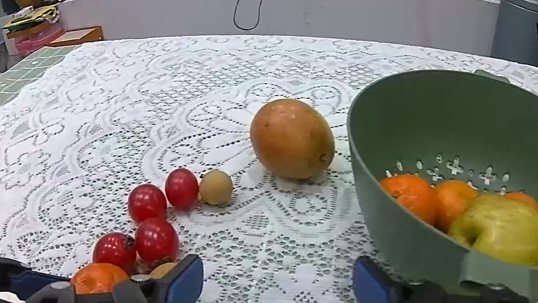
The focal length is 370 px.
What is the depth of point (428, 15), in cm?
148.8
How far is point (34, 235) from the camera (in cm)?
25.7
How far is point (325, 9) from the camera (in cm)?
158.6
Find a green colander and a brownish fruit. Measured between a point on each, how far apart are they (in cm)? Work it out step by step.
Green colander: at (436, 124), depth: about 29.0 cm
Brownish fruit: at (290, 135), depth: about 26.7 cm
Offset across the image: about 12.4 cm
Depth offset = 29.0 - 26.7 = 2.3 cm
Total distance = sqrt(offset across the image^2 + depth offset^2) = sqrt(12.4^2 + 2.3^2) = 12.6 cm
